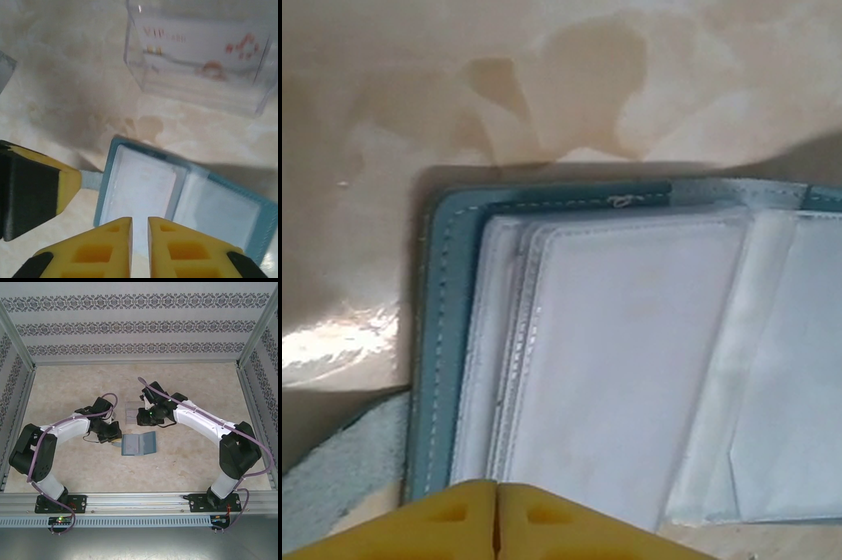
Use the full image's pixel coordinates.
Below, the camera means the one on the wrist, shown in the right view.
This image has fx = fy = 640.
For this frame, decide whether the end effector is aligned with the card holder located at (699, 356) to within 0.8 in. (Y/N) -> N
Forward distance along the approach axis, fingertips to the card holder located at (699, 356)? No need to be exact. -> 0.06 m
